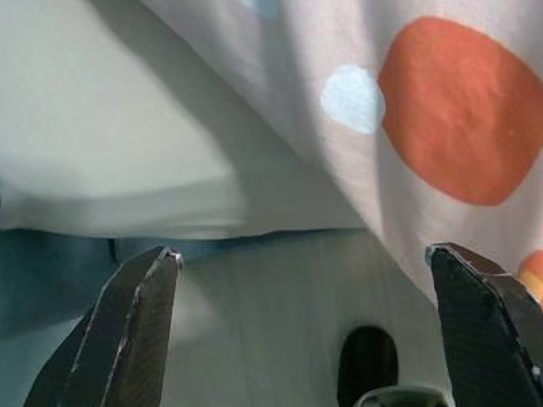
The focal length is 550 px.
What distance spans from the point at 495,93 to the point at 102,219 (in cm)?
30.2

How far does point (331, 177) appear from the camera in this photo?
22.1 cm

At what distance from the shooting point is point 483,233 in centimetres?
18.0

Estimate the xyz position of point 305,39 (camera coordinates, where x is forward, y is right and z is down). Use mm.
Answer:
(198, 12, -60)

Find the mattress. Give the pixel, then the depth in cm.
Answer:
(114, 140), 36.2 cm

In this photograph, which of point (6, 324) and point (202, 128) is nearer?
point (202, 128)

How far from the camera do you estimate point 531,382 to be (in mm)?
74

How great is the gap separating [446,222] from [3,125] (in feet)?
1.02

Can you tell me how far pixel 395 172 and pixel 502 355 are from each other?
125mm

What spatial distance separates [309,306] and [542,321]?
0.65 metres

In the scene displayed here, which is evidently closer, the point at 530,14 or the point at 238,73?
the point at 530,14

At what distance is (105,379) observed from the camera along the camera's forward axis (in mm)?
73

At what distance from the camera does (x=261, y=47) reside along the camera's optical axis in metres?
0.22

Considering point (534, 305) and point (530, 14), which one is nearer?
point (534, 305)

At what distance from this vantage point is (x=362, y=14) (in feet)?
0.61

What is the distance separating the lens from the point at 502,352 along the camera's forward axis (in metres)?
0.08

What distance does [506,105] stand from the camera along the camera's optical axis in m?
0.16

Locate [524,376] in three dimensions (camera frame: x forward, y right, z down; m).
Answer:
(0.075, 0.035, 0.024)
